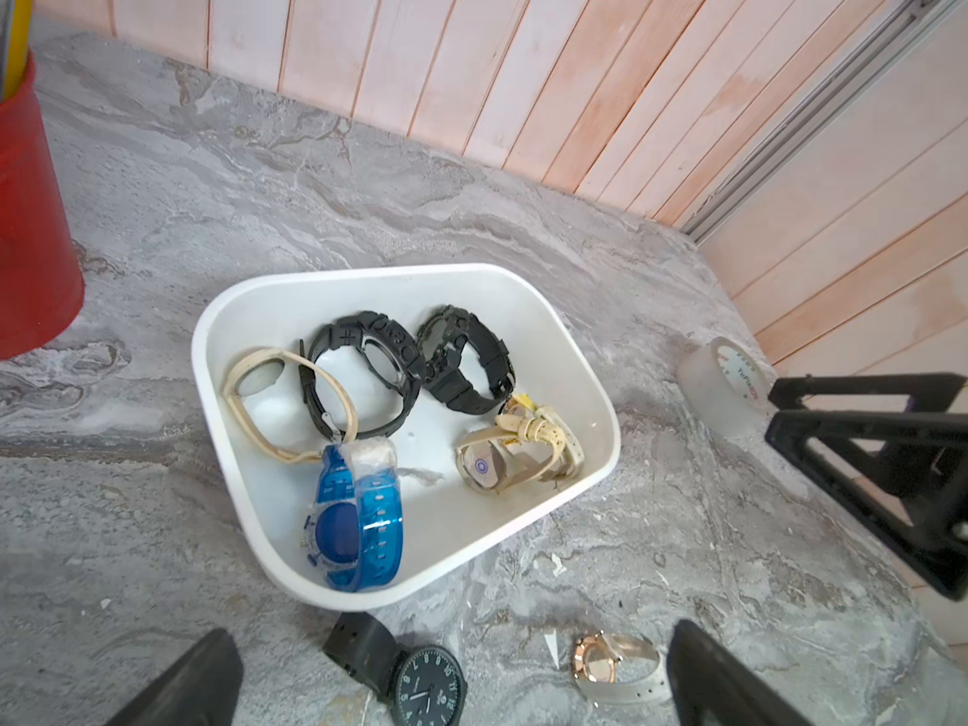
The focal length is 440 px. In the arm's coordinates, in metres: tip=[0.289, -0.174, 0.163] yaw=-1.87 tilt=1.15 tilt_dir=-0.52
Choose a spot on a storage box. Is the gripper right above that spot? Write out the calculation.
Storage box: pixel (367, 274)
Spot straight below the gripper: (313, 694)
Offset right in the picture ≈ -0.018 m (measured in the arm's xy plane; from this camera angle, the point appears right of the landing spot)
Offset up in the picture ≈ 0.191 m
Picture right, in the arm's axes = (cos(yaw), sin(yaw)) = (cos(-1.87), sin(-1.87)) = (-0.295, -0.956)
Picture up, in the arm's axes = (-sin(yaw), cos(yaw)) = (0.956, -0.295)
Move = offset right × picture right + offset up × picture up = -0.018 × (-0.295, -0.956) + 0.191 × (0.956, -0.295) = (0.188, -0.039) m
New position = tip + move = (0.289, -0.174) + (0.188, -0.039) = (0.477, -0.213) m
Distance to move = √(0.188² + (-0.039)²) = 0.192 m
Lined up (within 0.02 m)? 0.192 ≥ 0.02, so no
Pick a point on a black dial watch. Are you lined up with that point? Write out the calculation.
Black dial watch: pixel (428, 693)
Spot straight below the gripper: (313, 694)
Offset right in the picture ≈ 0.055 m
Offset up in the picture ≈ 0.001 m
Picture right, in the arm's axes = (cos(yaw), sin(yaw)) = (cos(-1.87), sin(-1.87)) = (-0.295, -0.956)
Picture up, in the arm's axes = (-sin(yaw), cos(yaw)) = (0.956, -0.295)
Move = offset right × picture right + offset up × picture up = 0.055 × (-0.295, -0.956) + 0.001 × (0.956, -0.295) = (-0.015, -0.053) m
New position = tip + move = (0.289, -0.174) + (-0.015, -0.053) = (0.274, -0.227) m
Distance to move = √((-0.015)² + (-0.053)²) = 0.055 m
Lined up (within 0.02 m)? 0.055 ≥ 0.02, so no
